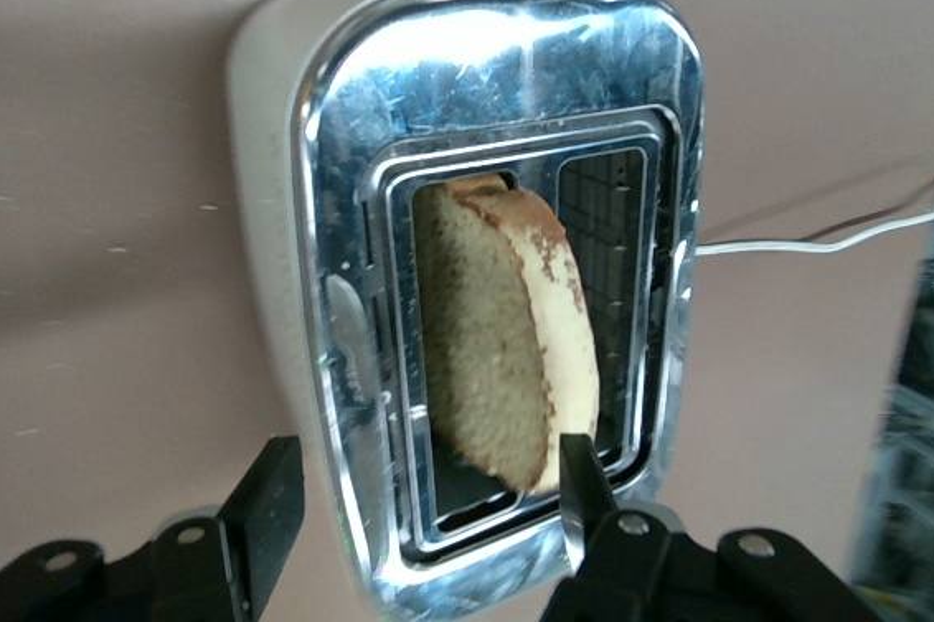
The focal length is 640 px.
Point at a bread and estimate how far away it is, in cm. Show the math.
Position in the image: (510, 365)
Endpoints: (494, 174), (522, 490)
Size in the image = √((522 - 494)² + (490 - 174)²) = 317 px
Actual size ≈ 10.4 cm
Depth = focal length × actual size / size in the image = 640 × 10.4 / 317 = 21.0 cm
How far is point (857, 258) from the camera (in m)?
0.618
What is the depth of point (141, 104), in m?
0.310
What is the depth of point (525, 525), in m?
0.253
